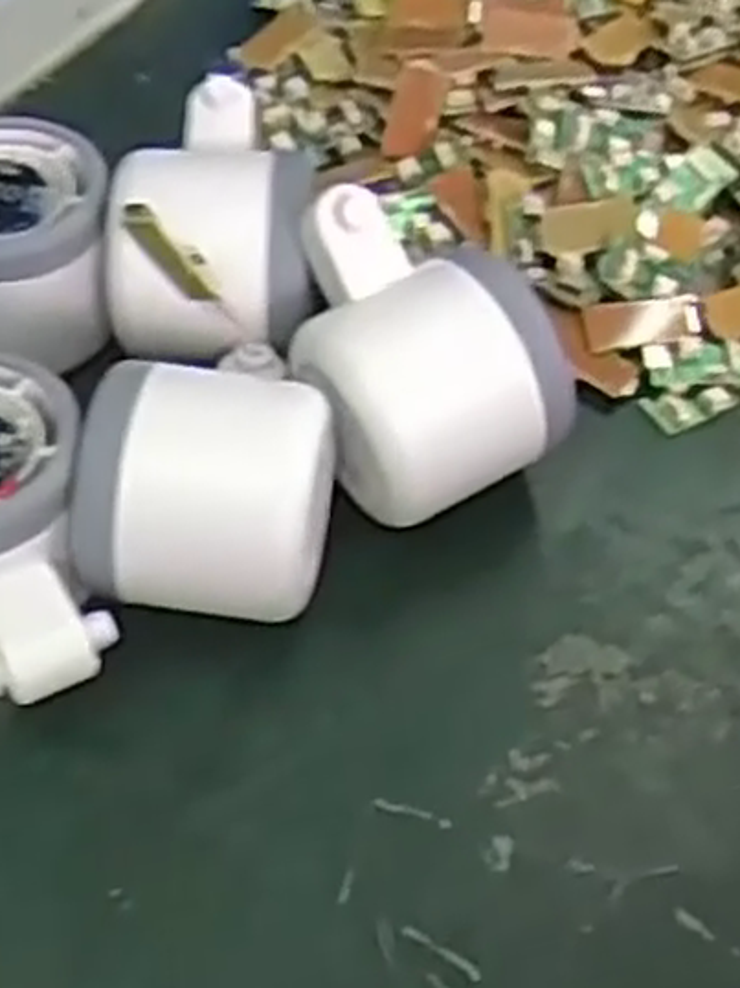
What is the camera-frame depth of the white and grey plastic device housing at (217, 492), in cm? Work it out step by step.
Opposite edges: (71, 494), (333, 494)
Real size across the view ≈ 6.3 cm
Size in the image = 333 - 71 = 262 px
Focal length ≈ 1400 px
Distance from the camera = focal length × real size / size in the image = 1400 × 6.3 / 262 = 33.7 cm
